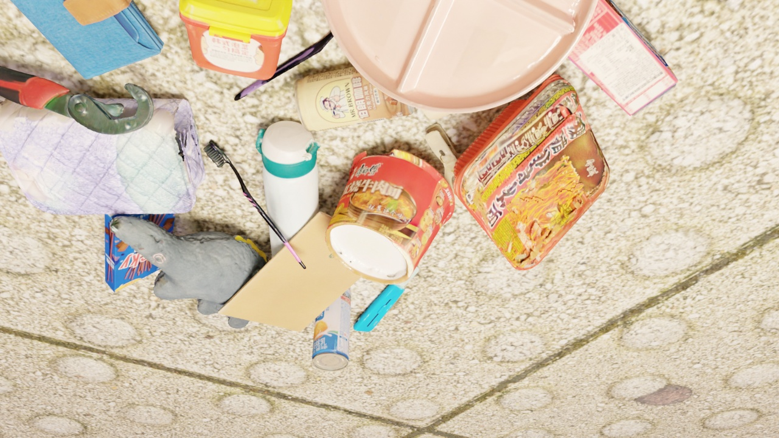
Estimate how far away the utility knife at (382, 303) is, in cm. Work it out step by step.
Opposite edges: (418, 267), (360, 331)
True size parallel to the image plane ≈ 13.9 cm
Apparent size = √((418 − 360)² + (331 − 267)²) = 86 px
Focal length ≈ 560 px
Depth = focal length × true size ÷ apparent size = 560 × 13.9 ÷ 86 = 90.5 cm
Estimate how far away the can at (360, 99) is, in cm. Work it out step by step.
Opposite edges: (304, 125), (412, 107)
True size parallel to the image plane ≈ 11.3 cm
Apparent size = √((412 − 304)² + (125 − 107)²) = 109 px
Depth = focal length × true size ÷ apparent size = 560 × 11.3 ÷ 109 = 58.1 cm
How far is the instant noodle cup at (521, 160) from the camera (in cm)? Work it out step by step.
Opposite edges: (574, 88), (461, 202)
True size parallel to the image plane ≈ 17.8 cm
Apparent size = √((574 − 461)² + (202 − 88)²) = 161 px
Depth = focal length × true size ÷ apparent size = 560 × 17.8 ÷ 161 = 61.9 cm
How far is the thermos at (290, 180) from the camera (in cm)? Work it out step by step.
Opposite edges: (271, 124), (290, 241)
True size parallel to the image plane ≈ 14.7 cm
Apparent size = √((290 − 271)² + (241 − 124)²) = 119 px
Depth = focal length × true size ÷ apparent size = 560 × 14.7 ÷ 119 = 69.2 cm
